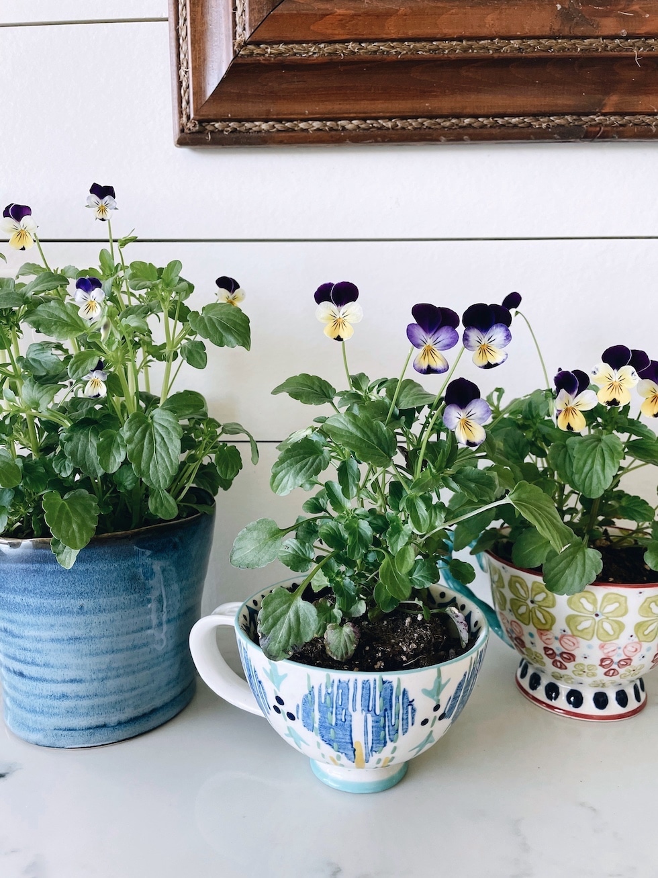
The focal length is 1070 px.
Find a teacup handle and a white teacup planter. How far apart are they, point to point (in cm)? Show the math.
Teacup handle: at (217, 661), depth: about 54.9 cm
White teacup planter: at (342, 701), depth: about 47.9 cm
Offset across the image: about 6.4 cm
Depth offset = 54.9 - 47.9 = 7.0 cm
Distance = sqrt(offset across the image^2 + depth offset^2) = sqrt(6.4^2 + 7.0^2) = 9.5 cm
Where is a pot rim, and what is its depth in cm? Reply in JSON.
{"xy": [314, 667], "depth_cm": 48.0}
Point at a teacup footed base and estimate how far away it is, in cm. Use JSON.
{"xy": [581, 696], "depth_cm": 58.1}
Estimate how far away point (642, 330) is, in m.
0.671
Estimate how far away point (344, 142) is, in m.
0.636
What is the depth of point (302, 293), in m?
0.671
